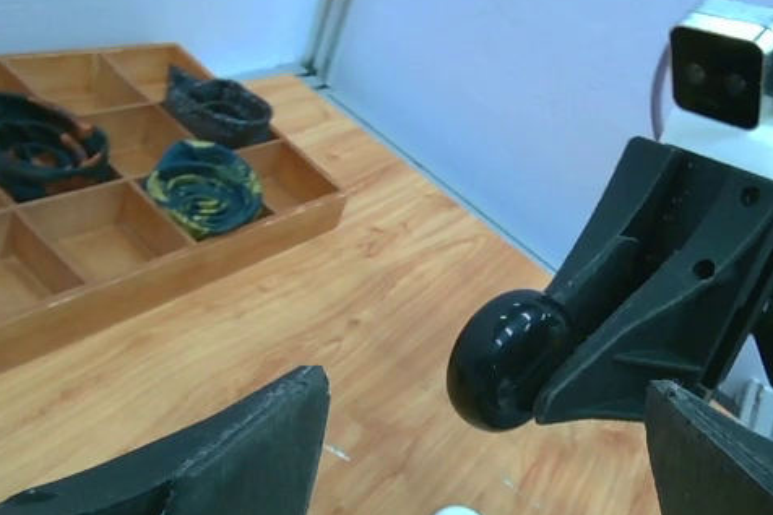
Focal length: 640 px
What is the current distance between the fingertips and the wooden compartment tray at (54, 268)?
Answer: The wooden compartment tray is 415 millimeters away.
